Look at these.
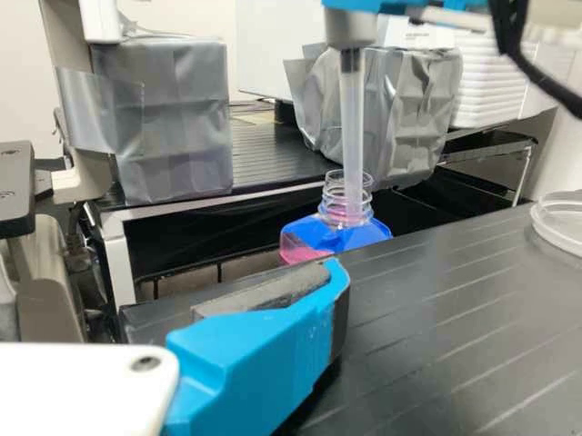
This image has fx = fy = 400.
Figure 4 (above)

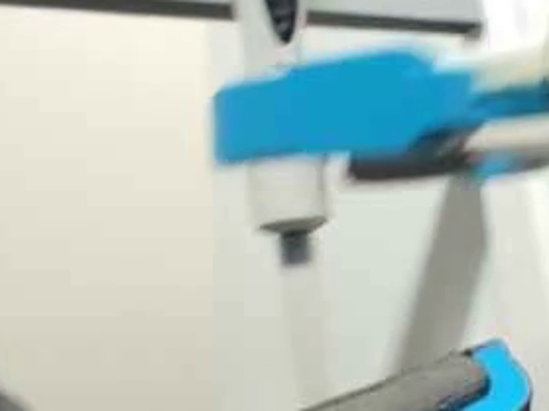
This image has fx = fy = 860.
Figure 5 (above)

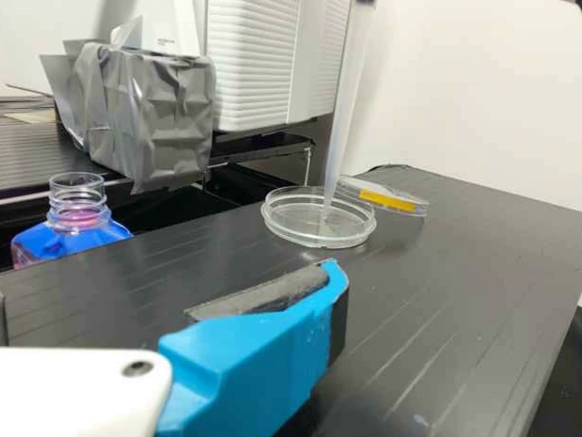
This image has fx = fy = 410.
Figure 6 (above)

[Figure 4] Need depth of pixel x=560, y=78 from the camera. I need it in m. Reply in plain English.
The estimated depth of pixel x=560, y=78 from the camera is 0.567 m.

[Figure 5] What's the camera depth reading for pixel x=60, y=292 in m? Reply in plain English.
The range from the camera to pixel x=60, y=292 is 0.955 m.

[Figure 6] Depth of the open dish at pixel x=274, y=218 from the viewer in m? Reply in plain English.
The open dish at pixel x=274, y=218 is at a depth of 0.334 m.

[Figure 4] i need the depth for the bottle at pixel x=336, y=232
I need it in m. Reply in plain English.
The z-distance from the camera to the bottle at pixel x=336, y=232 is 0.269 m.

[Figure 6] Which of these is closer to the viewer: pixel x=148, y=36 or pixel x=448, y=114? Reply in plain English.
Out of pixel x=148, y=36 and pixel x=448, y=114, closest to the camera is pixel x=148, y=36.

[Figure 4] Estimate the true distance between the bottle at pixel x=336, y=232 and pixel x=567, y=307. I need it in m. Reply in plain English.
The estimated distance from pixel x=567, y=307 to the bottle at pixel x=336, y=232 is 0.132 m.

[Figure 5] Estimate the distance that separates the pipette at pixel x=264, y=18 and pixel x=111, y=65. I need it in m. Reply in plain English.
The direct distance between the pipette at pixel x=264, y=18 and pixel x=111, y=65 works out to 0.689 m.

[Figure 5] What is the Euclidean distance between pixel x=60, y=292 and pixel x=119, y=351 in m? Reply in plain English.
In the real scene, pixel x=60, y=292 and pixel x=119, y=351 are separated by 0.089 m, point to point.

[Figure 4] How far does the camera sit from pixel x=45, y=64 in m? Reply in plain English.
From the lens, pixel x=45, y=64 is about 0.882 m away.

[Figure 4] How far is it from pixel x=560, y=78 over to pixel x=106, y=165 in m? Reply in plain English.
The real-world distance between pixel x=560, y=78 and pixel x=106, y=165 is approximately 0.605 m.

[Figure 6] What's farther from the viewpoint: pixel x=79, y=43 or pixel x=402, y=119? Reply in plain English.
Measured from the camera, the farther of pixel x=79, y=43 and pixel x=402, y=119 is pixel x=402, y=119.

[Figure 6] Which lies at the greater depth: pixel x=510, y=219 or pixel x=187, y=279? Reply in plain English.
Looking at pixel x=510, y=219 and pixel x=187, y=279, the one further back is pixel x=510, y=219.

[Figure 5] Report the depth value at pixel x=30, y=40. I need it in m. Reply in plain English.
From where the picture was taken, pixel x=30, y=40 is about 0.976 m away.

